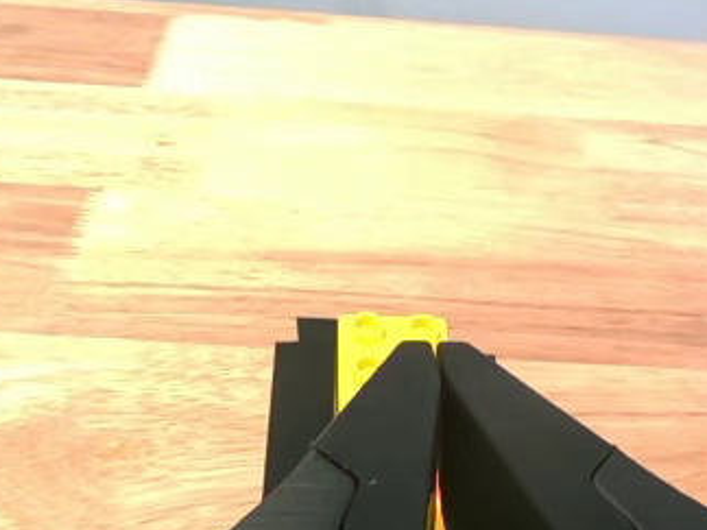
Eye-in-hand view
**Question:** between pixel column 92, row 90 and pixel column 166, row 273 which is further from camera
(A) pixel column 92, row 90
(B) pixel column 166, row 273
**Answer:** (A)

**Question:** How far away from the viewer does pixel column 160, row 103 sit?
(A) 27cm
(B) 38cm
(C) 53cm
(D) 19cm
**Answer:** (B)

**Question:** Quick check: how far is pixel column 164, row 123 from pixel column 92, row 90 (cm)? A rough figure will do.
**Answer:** 4cm

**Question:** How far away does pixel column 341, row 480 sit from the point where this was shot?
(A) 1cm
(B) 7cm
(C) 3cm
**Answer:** (B)

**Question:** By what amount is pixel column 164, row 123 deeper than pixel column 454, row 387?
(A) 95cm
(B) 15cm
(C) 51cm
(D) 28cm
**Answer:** (D)

